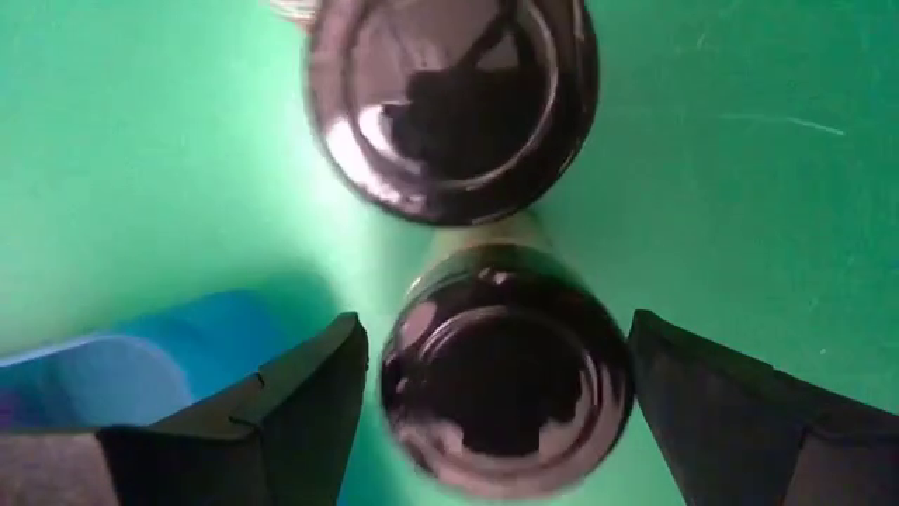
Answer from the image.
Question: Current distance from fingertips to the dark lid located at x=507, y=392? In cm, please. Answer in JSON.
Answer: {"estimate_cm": 2.8}

